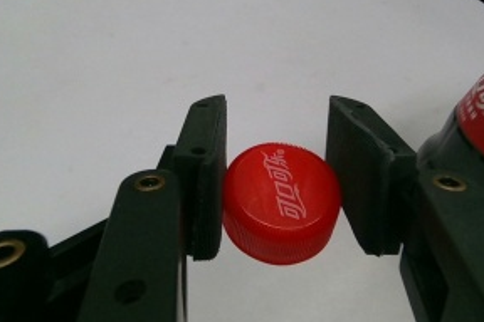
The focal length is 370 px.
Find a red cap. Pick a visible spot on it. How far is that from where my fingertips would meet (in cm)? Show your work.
Where the fingertips would meet: at (283, 148), depth ~ 11.4 cm
Red cap: at (281, 200), depth ~ 8.4 cm
Ahead = object depth - fingertip depth = 8.4 - 11.4 = -3.0 cm
Right of the fingertips ~ -0.3 cm
Down from the fingertips ~ 1.0 cm
Total distance = sqrt(ahead**2 + right**2 + down**2) = sqrt((-3.0)**2 + (-0.3)**2 + 1.0**2) = 3.2 cm
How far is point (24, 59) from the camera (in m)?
0.287
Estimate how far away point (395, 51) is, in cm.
38.5
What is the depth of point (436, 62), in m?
0.385
